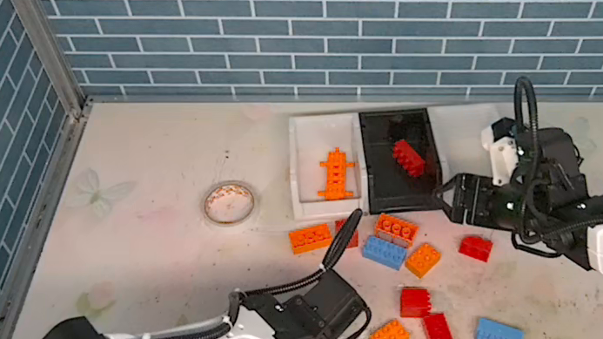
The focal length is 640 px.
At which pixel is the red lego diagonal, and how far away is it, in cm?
(405, 158), 111.7 cm
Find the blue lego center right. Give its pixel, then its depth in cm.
(496, 334), 91.0 cm
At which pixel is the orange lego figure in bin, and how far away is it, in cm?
(337, 164), 111.7 cm
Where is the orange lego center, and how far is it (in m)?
(391, 335), 0.914 m
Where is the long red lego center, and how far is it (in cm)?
(441, 337), 91.9 cm
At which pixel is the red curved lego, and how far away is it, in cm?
(478, 247), 101.4 cm
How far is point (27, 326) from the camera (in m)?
0.944
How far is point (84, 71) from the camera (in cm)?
123.3
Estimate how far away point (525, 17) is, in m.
1.127
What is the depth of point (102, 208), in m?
1.077
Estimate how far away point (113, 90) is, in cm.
126.2
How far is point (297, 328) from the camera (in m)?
0.652
